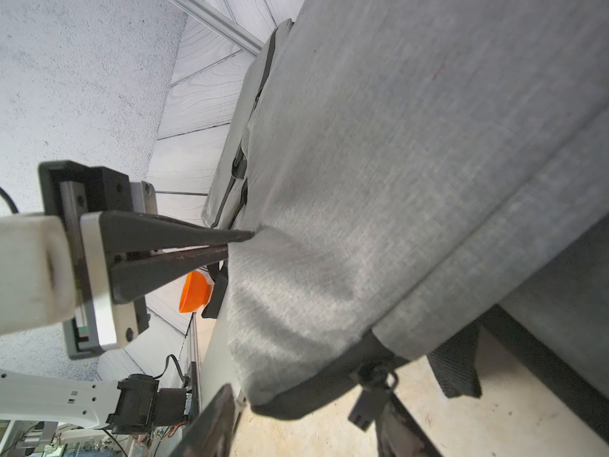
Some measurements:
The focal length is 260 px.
### Left or right of the claw is the grey bag located at x=450, y=132?
right

### Along the gripper's pointing direction, would the grey bag located at x=450, y=132 lie beyond a 30 millimeters advance?
no

### Along the gripper frame's vertical axis, how far is the grey bag located at x=450, y=132 from where the gripper points, in mm?
80 millimeters up

